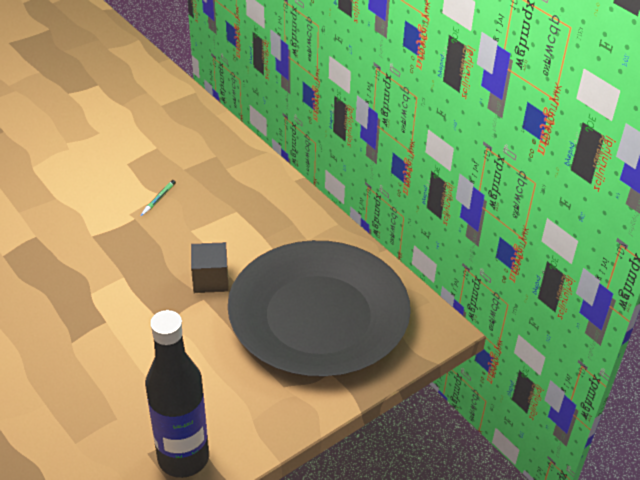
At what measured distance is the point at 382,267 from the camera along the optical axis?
4.381 ft

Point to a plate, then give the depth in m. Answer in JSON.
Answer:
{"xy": [318, 308], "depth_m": 1.302}

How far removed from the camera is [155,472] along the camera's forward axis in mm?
1122

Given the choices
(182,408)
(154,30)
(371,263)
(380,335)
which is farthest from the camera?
(154,30)

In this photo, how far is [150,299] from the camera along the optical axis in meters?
1.313

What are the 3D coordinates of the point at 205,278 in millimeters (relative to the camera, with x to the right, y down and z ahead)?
(-151, 51, 1305)

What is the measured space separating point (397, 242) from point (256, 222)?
654mm

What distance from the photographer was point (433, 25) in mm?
1647

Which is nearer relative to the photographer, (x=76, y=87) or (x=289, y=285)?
(x=289, y=285)

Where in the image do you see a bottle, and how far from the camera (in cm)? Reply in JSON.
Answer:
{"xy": [176, 401], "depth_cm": 102.2}

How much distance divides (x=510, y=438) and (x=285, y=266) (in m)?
0.855

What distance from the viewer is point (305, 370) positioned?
47.49 inches

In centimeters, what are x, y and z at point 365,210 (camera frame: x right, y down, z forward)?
(9.5, -6.2, 208.0)

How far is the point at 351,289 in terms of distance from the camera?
4.358 ft

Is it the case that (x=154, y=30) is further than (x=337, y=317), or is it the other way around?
(x=154, y=30)

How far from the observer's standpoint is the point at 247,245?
1391 millimetres

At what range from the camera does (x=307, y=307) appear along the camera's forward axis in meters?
1.303

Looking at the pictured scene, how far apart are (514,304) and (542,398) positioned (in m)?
0.195

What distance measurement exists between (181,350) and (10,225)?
0.526 meters
